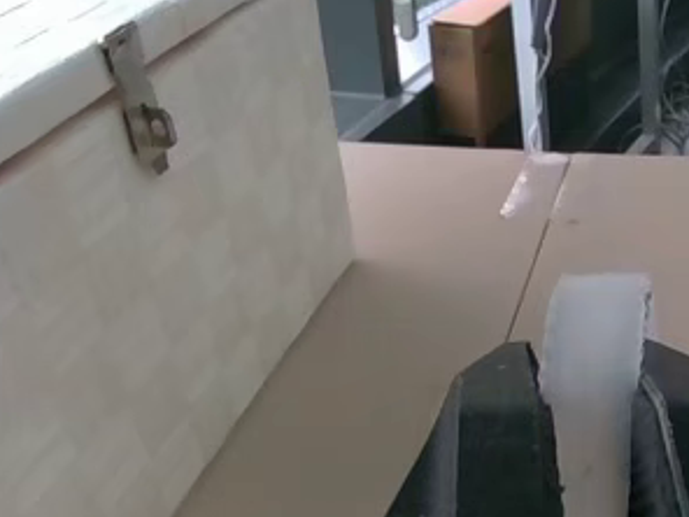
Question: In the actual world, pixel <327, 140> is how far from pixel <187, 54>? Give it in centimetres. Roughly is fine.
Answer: 13 centimetres.

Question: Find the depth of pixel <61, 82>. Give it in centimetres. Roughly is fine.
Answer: 29 centimetres.

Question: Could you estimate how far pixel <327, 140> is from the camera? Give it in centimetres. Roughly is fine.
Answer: 46 centimetres.

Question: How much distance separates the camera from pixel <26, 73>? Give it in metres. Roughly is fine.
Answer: 0.29 metres.

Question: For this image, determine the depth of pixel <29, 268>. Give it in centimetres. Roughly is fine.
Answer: 28 centimetres.

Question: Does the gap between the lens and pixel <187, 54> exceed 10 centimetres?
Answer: Yes.

